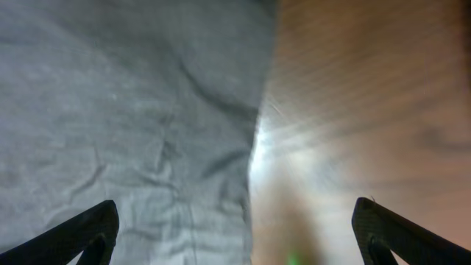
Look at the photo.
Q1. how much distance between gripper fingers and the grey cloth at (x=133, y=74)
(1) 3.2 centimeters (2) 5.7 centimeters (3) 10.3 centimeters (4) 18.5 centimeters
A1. 3

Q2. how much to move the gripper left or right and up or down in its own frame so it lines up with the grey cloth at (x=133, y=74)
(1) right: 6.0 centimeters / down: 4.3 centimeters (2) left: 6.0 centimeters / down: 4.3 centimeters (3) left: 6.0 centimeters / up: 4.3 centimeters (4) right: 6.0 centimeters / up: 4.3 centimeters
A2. 3

